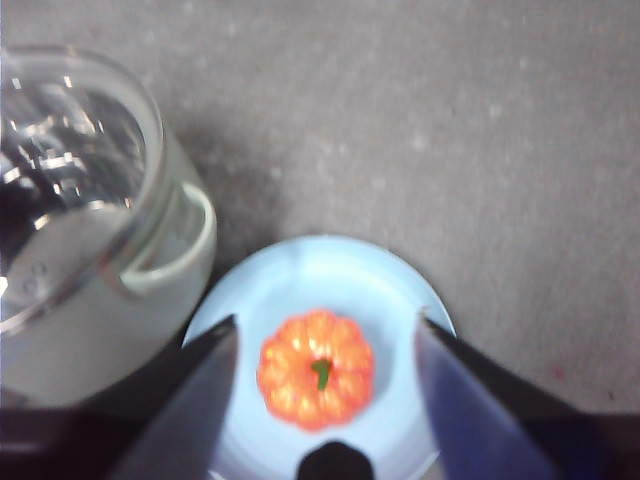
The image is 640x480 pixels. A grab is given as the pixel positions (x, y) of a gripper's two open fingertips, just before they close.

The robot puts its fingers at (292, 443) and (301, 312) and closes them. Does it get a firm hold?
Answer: Yes

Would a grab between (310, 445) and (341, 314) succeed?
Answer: Yes

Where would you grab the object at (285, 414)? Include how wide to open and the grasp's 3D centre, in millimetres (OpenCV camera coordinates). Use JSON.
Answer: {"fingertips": [[254, 398], [377, 348]], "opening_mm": 90, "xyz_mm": [-7, 93, 311]}

